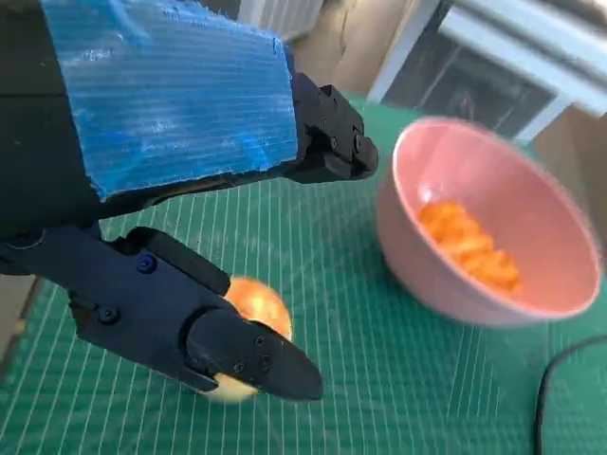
What distance separates the spot at (x=232, y=241) from the camera in millimetres? -> 300 mm
Quick one: depth of the spot at (x=563, y=308) in millimetres? -> 253 mm
The spot at (x=356, y=274) and the spot at (x=426, y=417): which of them is farther from the lens? -> The spot at (x=356, y=274)
I'd like the distance from the camera to the spot at (x=168, y=202). (Unit: millimetres) -> 302 mm
